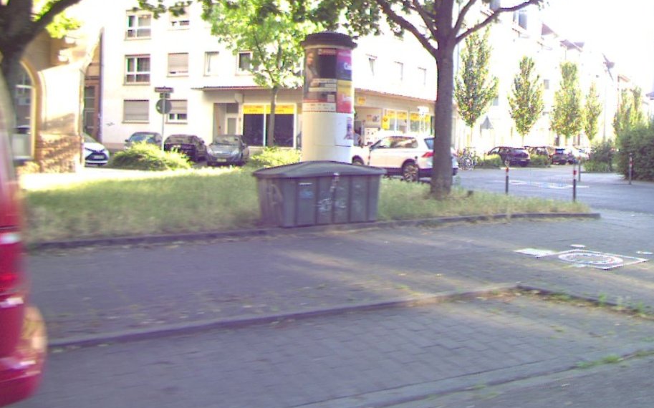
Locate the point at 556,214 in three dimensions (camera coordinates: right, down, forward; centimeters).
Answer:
(387, 18, 1169)

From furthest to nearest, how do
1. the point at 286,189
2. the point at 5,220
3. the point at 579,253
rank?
the point at 286,189 > the point at 579,253 > the point at 5,220

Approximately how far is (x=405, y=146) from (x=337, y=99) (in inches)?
215

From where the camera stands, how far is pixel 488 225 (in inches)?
413

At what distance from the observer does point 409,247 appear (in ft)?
28.1

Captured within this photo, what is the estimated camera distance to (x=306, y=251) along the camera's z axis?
833 centimetres

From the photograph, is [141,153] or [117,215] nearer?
[117,215]

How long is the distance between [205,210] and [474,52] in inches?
1365

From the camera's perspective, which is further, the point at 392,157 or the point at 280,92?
the point at 280,92

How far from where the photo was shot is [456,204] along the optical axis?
37.3 feet

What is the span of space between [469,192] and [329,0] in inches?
280

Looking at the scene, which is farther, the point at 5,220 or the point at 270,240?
the point at 270,240

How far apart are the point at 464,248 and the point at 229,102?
35.7 m

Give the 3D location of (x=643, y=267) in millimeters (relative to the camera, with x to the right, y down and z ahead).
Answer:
(3497, 677, 7593)

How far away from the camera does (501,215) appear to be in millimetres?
11189

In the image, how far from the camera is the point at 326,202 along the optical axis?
10.0m

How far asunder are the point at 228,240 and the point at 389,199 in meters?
3.44

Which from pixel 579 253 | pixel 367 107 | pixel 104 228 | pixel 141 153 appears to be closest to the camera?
pixel 579 253

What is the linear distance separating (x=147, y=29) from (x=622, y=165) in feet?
98.9

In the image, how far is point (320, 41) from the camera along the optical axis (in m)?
19.0

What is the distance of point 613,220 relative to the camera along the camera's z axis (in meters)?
11.2

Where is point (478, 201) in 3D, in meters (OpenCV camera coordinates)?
(2.59, -0.04, 11.86)

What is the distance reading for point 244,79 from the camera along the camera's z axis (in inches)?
1604
